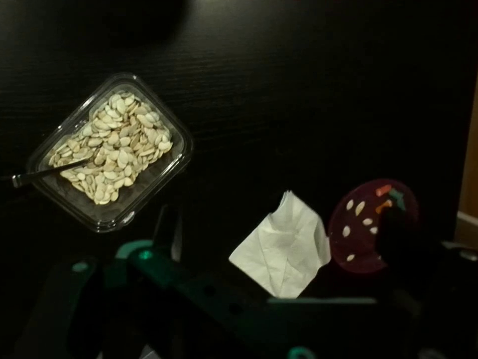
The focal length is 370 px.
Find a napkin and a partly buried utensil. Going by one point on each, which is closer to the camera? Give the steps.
Napkin: pixel (282, 255), depth ≈ 59.7 cm
Partly buried utensil: pixel (20, 180), depth ≈ 49.2 cm
Depths: 49.2 < 59.7
Closer to the camera: partly buried utensil
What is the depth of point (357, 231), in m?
0.64
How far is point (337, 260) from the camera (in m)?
0.64
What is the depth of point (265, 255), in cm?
59.8
